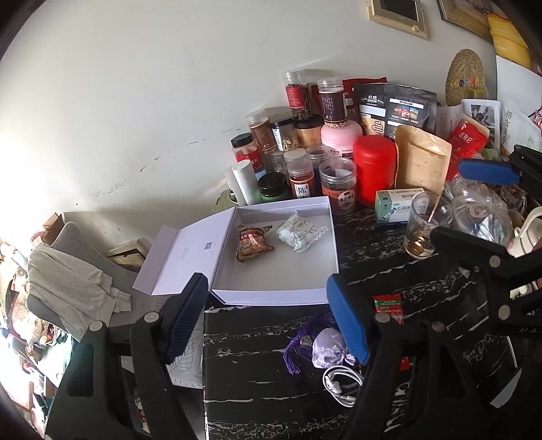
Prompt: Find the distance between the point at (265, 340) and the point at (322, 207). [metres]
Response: 0.314 metres.

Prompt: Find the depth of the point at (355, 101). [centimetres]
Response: 46.4 centimetres.

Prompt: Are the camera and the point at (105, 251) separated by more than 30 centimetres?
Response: Yes.

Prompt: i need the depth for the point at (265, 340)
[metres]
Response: 0.319 metres.

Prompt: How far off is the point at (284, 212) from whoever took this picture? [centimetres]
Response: 50.3 centimetres.

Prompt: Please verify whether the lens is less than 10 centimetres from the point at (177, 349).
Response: Yes.

